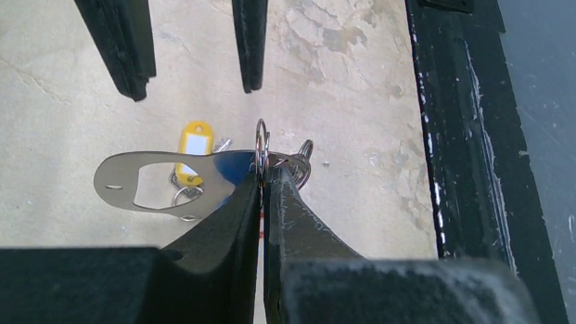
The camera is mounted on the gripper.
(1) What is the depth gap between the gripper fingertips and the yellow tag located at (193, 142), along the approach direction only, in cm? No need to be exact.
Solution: 10 cm
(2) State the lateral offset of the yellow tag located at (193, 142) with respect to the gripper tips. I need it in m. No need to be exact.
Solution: Left 0.06 m
